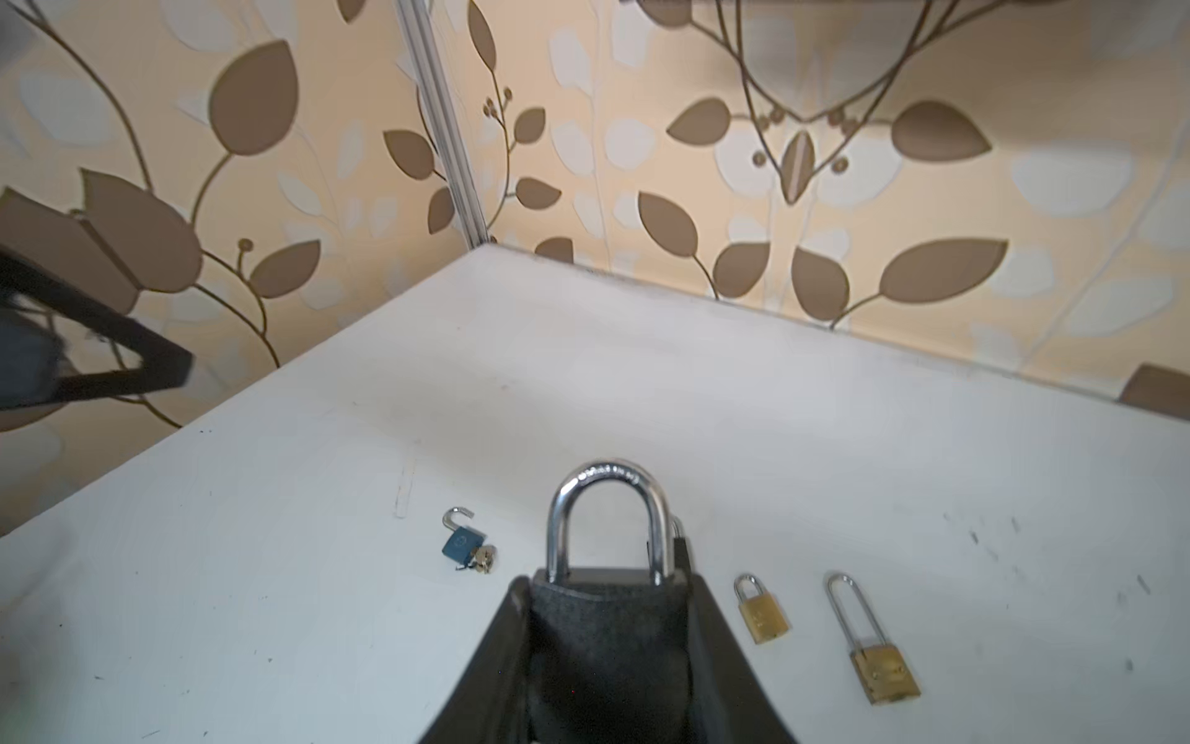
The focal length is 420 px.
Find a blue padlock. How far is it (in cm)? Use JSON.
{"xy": [465, 540], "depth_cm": 35.5}
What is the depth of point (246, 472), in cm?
44.6
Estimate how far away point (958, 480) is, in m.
0.368
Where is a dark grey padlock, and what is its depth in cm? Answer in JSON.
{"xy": [609, 659], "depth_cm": 7.7}
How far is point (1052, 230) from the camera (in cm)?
39.7
